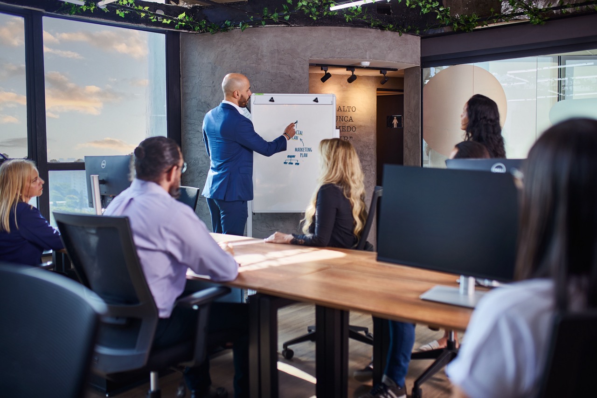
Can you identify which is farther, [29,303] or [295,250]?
[295,250]

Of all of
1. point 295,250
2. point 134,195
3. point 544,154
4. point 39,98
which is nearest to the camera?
point 544,154

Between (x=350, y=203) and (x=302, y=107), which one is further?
(x=302, y=107)

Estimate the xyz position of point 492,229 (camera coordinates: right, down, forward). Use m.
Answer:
(0.63, 0.10, 1.71)

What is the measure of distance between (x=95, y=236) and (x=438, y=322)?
4.16 ft

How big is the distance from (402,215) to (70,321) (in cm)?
127

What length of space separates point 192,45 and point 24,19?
160 cm

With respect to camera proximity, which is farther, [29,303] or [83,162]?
[83,162]

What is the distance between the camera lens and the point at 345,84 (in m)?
7.05

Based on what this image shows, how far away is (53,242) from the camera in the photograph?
9.60ft

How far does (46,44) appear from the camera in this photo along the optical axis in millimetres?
4707

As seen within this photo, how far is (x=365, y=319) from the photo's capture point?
13.5 feet

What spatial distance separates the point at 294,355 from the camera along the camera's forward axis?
3.45m

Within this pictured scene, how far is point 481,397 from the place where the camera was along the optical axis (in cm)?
91

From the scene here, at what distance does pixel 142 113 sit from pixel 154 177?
11.5 feet

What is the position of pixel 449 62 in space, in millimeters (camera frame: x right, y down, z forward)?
(1637, -1480, 5730)

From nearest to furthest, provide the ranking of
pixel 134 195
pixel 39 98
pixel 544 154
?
1. pixel 544 154
2. pixel 134 195
3. pixel 39 98

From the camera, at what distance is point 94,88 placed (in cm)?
504

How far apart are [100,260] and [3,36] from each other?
11.0 ft

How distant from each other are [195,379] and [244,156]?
2.22m

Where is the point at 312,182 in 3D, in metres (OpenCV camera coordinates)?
(0.14, -0.16, 5.22)

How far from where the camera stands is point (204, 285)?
2.74 metres

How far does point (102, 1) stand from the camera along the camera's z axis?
4.43 meters
